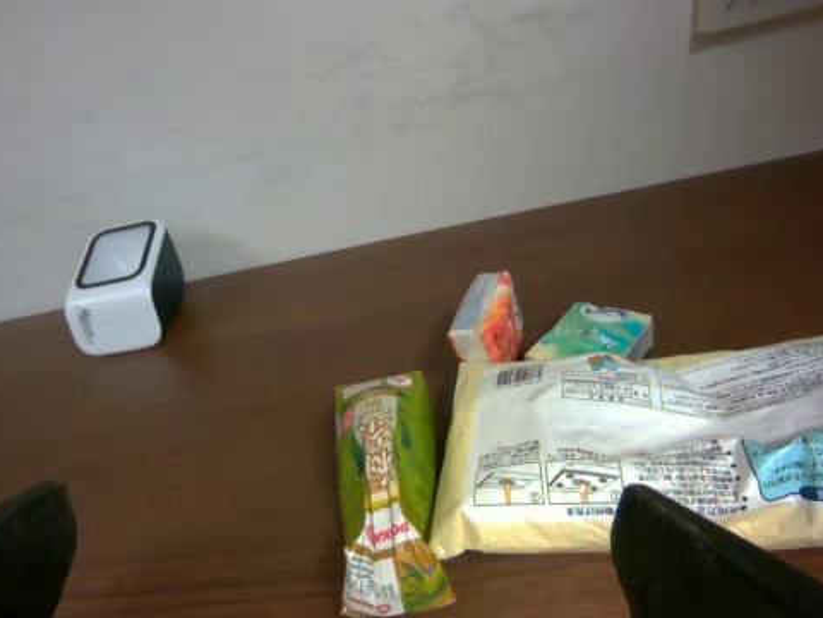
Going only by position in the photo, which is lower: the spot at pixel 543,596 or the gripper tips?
the spot at pixel 543,596
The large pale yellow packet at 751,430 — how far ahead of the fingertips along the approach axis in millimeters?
125 millimeters
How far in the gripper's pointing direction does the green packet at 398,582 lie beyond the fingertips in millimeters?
90 millimeters
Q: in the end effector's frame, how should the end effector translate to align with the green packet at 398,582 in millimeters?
23 millimeters right, 128 millimeters down
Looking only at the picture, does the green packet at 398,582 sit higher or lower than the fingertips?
lower
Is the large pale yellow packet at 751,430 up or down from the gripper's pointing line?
down
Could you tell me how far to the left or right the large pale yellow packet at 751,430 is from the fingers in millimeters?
177 millimeters right
